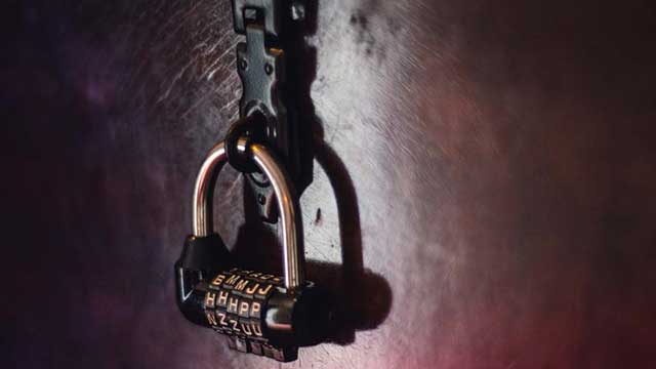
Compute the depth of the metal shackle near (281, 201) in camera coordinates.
56.2 cm
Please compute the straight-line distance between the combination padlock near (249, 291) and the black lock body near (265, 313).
1.6 cm
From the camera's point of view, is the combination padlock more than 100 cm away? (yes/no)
no
